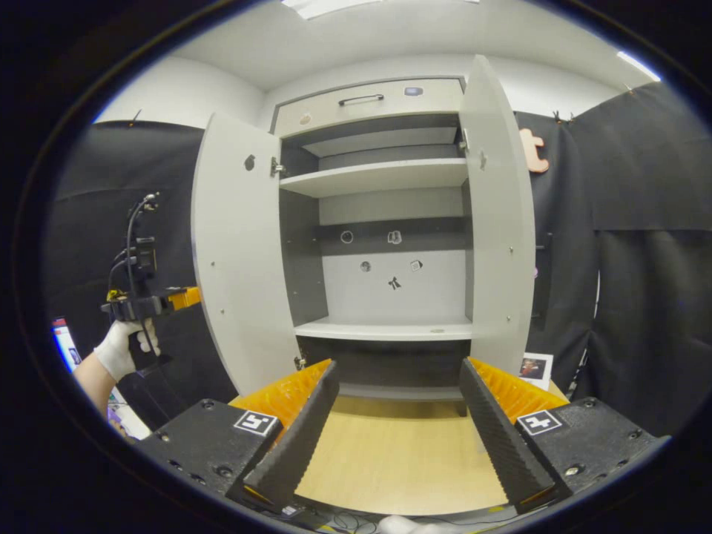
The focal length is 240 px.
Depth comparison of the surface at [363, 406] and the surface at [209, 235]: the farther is the surface at [363, 406].
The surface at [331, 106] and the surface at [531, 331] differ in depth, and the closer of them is the surface at [331, 106].
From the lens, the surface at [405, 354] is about 79 centimetres away.
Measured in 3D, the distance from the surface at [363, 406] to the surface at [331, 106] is 110 centimetres.
